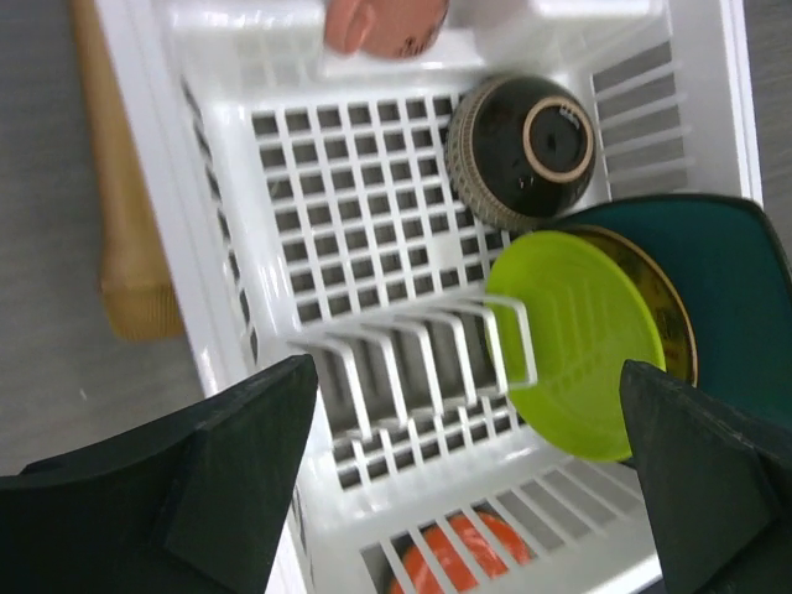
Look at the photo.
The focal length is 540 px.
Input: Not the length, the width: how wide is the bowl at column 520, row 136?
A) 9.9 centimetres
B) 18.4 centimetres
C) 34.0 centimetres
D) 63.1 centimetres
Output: A
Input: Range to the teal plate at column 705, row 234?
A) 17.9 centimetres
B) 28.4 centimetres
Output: B
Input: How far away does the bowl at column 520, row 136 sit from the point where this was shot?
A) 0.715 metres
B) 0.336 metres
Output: B
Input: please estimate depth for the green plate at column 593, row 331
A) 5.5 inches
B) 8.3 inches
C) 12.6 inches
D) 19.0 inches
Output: C
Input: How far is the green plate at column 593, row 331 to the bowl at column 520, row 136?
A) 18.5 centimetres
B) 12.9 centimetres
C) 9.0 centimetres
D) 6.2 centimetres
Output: B
